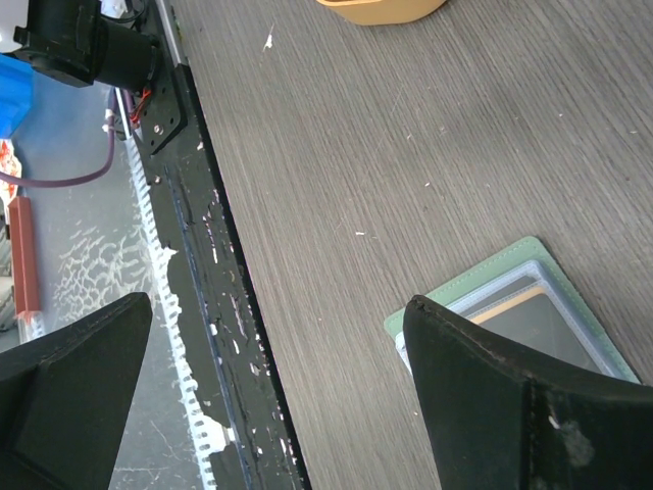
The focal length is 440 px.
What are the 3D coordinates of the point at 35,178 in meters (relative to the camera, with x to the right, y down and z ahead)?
(-0.493, -0.114, 0.699)

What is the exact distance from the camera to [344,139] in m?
0.324

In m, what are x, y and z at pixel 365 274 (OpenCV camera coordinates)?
(0.026, 0.020, 0.310)

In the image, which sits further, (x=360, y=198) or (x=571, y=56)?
(x=360, y=198)

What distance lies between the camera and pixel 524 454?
3.14 inches

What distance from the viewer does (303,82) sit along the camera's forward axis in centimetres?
35.0

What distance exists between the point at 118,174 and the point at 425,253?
0.407 meters

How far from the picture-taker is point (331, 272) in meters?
0.328

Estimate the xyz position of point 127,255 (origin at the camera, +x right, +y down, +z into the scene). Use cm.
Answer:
(-23.7, 1.3, 50.3)

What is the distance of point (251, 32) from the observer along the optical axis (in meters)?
0.389

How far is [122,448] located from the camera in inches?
19.51

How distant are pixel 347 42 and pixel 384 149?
8.9 centimetres

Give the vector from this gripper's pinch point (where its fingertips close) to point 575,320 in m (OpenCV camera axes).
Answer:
(0.136, 0.016, 0.072)

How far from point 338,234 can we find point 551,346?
0.153 m

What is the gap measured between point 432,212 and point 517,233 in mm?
51

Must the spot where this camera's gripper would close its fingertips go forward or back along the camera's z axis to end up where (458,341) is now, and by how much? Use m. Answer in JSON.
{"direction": "back", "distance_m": 0.041}

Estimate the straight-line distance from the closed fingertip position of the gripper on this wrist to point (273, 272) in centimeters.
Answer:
21.6

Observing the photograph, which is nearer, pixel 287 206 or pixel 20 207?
pixel 287 206

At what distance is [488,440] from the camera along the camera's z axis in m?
0.093

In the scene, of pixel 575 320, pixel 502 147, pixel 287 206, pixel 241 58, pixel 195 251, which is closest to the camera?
pixel 575 320

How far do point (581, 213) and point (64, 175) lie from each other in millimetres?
655

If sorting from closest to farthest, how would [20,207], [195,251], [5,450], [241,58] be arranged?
1. [5,450]
2. [241,58]
3. [195,251]
4. [20,207]

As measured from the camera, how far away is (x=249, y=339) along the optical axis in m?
0.378

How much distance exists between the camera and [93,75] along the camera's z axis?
16.37 inches

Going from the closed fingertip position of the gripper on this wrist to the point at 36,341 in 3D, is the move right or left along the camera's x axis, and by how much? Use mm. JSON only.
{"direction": "left", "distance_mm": 48}

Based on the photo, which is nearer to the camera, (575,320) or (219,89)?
(575,320)

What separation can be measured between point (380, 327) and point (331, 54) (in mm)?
204
